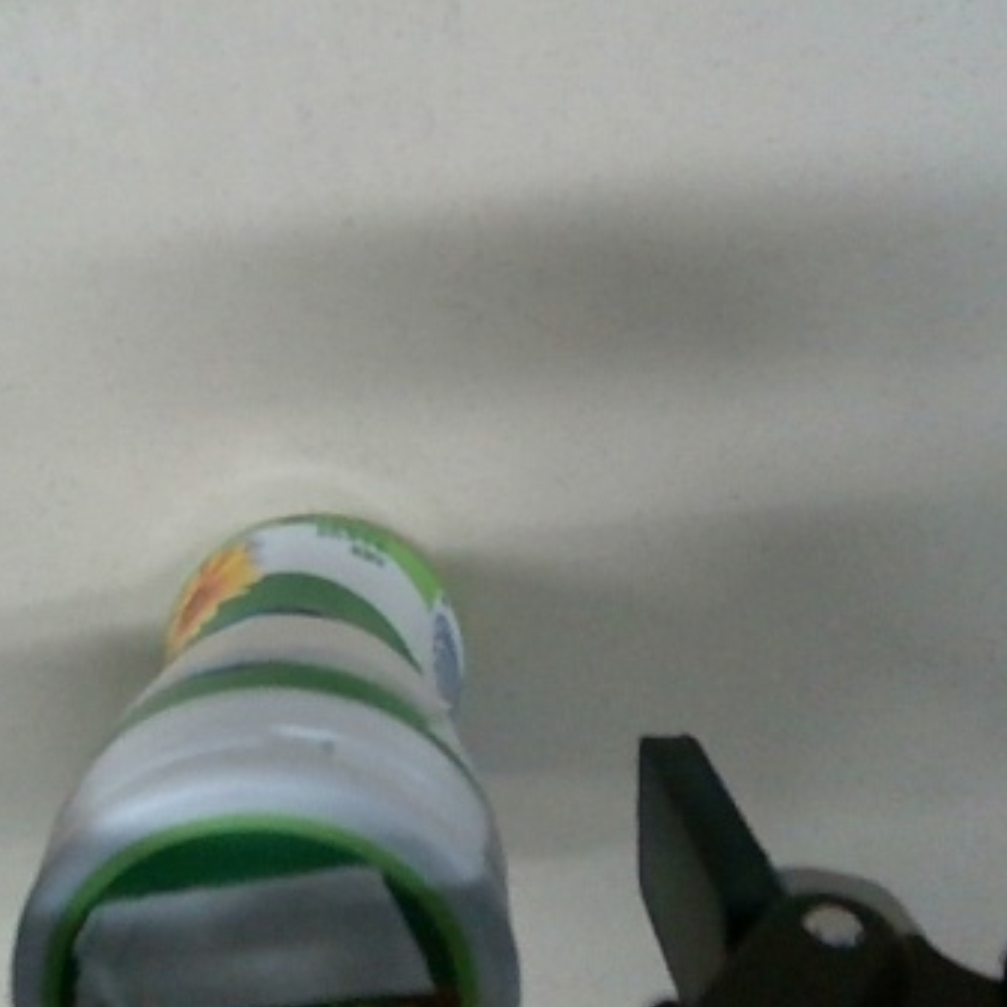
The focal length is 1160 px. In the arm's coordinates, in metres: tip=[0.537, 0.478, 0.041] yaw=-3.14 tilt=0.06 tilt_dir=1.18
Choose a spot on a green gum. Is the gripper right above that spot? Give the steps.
Green gum: pixel (294, 826)
Spot straight below the gripper: (306, 746)
Gap right in the image ≈ 0.002 m
Gap up in the image ≈ 0.012 m (measured in the arm's xy plane; from this camera angle, the point appears below the landing spot)
Image right, in the arm's axes = (cos(yaw), sin(yaw)) = (cos(-3.14), sin(-3.14)) = (-1.000, -0.002)
Image up, in the arm's axes = (-sin(yaw), cos(yaw)) = (0.002, -1.000)
Move = gap right × image right + gap up × image up = 0.002 × (-1.000, -0.002) + 0.012 × (0.002, -1.000) = (-0.002, -0.012) m
New position = tip + move = (0.537, 0.478) + (-0.002, -0.012) = (0.535, 0.466) m
Length of the move = √((-0.002)² + (-0.012)²) = 0.012 m
Lined up (within 0.02 m)? 0.012 < 0.02, so yes
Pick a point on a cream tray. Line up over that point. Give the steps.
Cream tray: pixel (900, 231)
Spot straight below the gripper: (306, 746)
Gap right in the image ≈ 0.094 m
Gap up in the image ≈ 0.064 m
Image right, in the arm's axes = (cos(yaw), sin(yaw)) = (cos(-3.14), sin(-3.14)) = (-1.000, -0.002)
Image up, in the arm's axes = (-sin(yaw), cos(yaw)) = (0.002, -1.000)
Move = gap right × image right + gap up × image up = 0.094 × (-1.000, -0.002) + 0.064 × (0.002, -1.000) = (-0.094, -0.064) m
New position = tip + move = (0.537, 0.478) + (-0.094, -0.064) = (0.443, 0.414) m
Length of the move = √((-0.094)² + (-0.064)²) = 0.114 m
Lined up already (within 0.02 m)? 0.114 ≥ 0.02, so no
